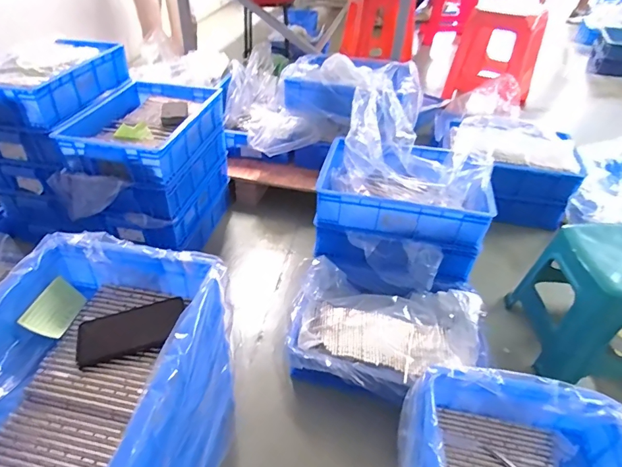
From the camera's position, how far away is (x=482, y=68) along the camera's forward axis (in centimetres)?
228.4

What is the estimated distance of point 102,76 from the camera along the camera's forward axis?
1153mm

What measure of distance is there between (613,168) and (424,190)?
3.005 feet

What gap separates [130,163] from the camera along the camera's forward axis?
3.132 feet

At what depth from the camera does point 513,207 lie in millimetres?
1326

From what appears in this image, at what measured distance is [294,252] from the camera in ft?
4.241

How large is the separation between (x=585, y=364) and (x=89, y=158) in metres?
1.222

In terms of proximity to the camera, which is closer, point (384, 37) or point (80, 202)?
point (80, 202)

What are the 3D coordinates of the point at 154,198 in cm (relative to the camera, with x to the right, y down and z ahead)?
(-40.6, -8.9, 102.2)

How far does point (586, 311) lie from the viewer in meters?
0.867

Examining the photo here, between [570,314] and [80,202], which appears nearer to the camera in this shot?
[570,314]

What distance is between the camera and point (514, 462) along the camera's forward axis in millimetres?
727

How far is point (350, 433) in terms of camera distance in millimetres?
790

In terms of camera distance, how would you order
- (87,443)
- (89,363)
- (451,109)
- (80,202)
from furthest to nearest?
(451,109) → (80,202) → (89,363) → (87,443)

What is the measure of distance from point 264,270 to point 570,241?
2.584 ft

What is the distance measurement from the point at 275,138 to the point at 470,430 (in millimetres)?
978

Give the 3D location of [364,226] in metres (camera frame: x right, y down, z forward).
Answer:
(0.129, -0.017, 1.018)

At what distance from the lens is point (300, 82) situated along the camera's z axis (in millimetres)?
1357

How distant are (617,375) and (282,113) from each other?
3.813 ft

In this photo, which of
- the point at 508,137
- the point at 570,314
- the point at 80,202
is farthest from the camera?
the point at 508,137

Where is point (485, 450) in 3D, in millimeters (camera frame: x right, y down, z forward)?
(306, 382, 743)

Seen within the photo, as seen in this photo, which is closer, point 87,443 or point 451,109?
point 87,443

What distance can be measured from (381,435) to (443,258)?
437mm
